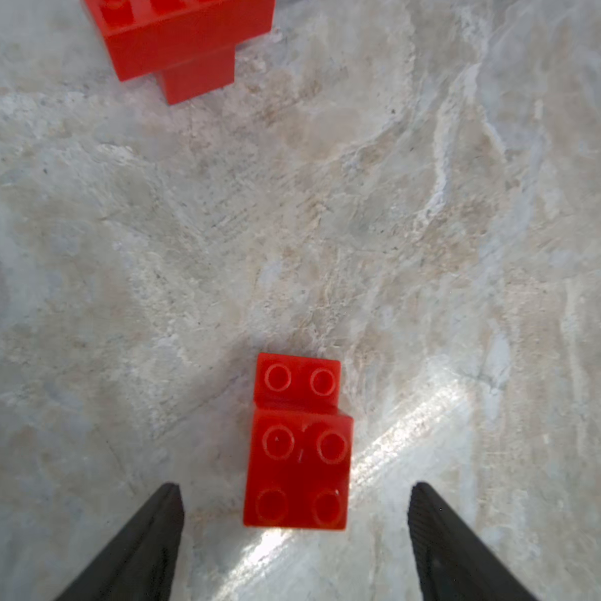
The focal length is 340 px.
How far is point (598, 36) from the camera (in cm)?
18.6
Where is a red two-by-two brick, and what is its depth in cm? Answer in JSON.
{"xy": [299, 471], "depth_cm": 10.2}
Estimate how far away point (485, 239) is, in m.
0.16
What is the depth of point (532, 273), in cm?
16.3
